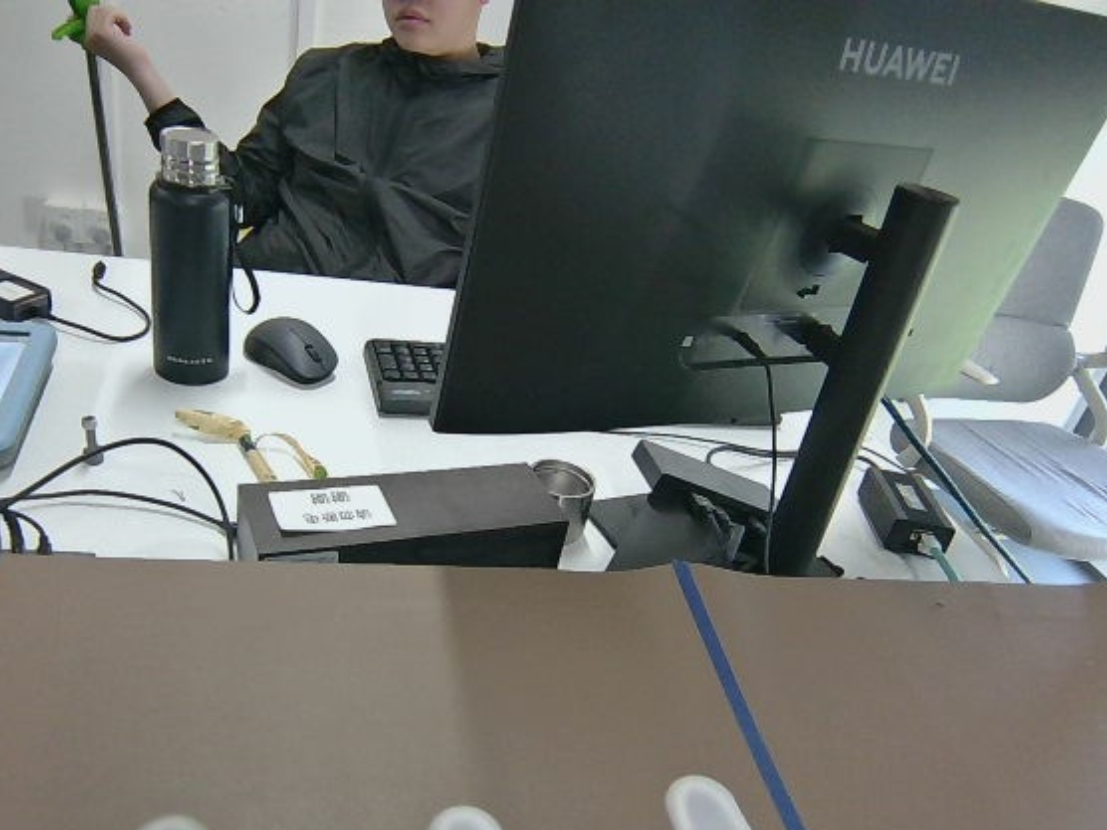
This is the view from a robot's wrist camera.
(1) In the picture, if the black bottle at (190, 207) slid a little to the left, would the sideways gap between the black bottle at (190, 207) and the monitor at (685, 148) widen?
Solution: yes
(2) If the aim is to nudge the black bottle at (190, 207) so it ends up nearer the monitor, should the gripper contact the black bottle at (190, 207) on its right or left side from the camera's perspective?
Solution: left
